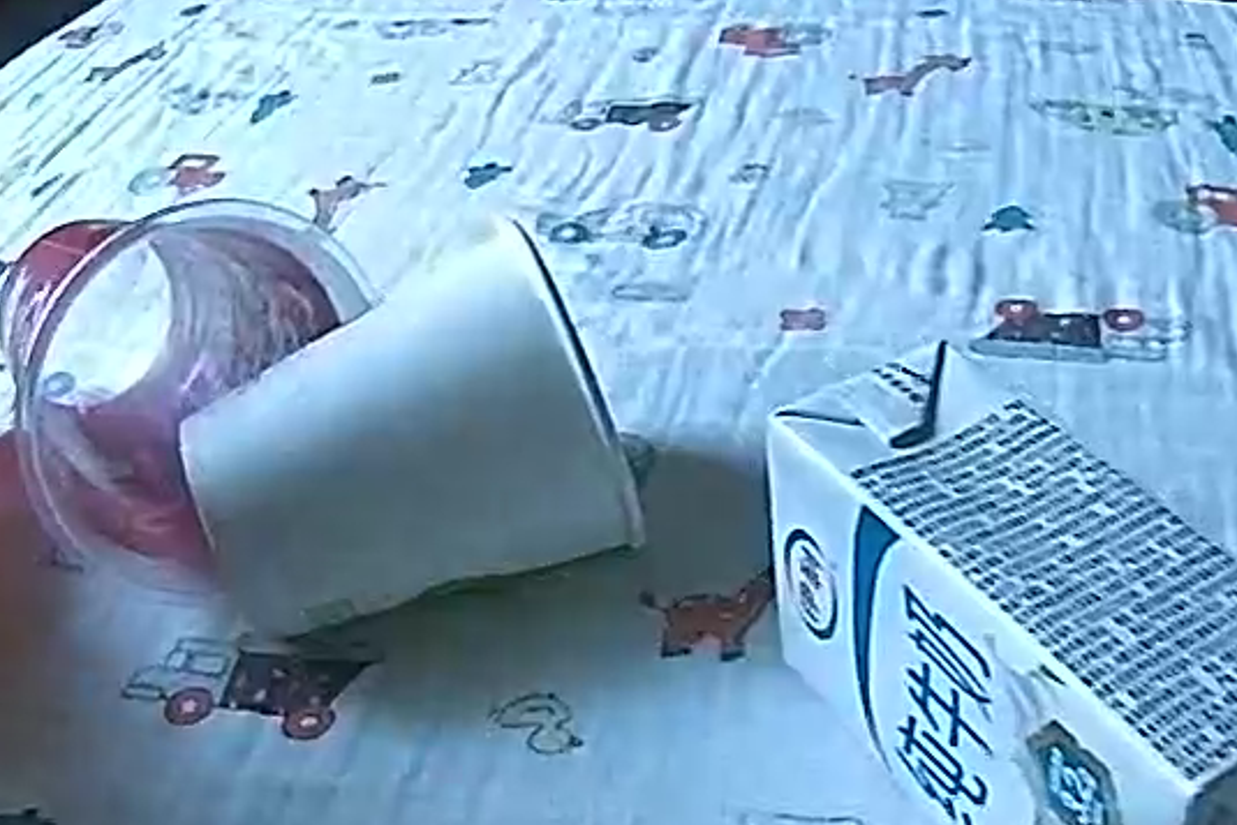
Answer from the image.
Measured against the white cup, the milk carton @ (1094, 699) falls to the right in the image.
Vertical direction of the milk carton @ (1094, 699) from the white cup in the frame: down
